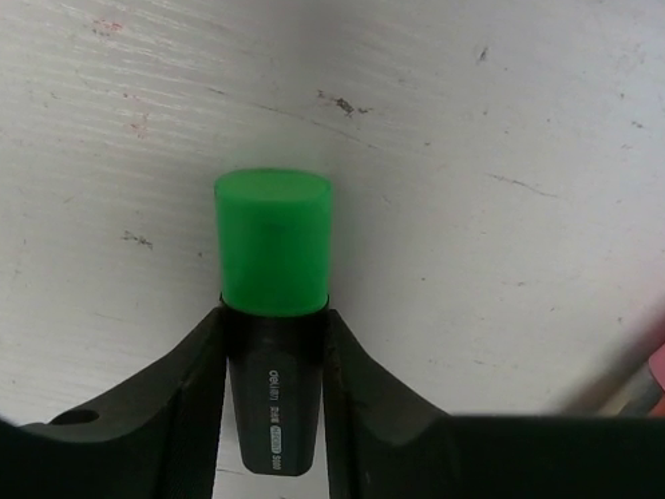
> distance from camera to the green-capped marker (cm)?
about 11.7 cm
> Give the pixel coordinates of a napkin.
I can't spot any napkin.
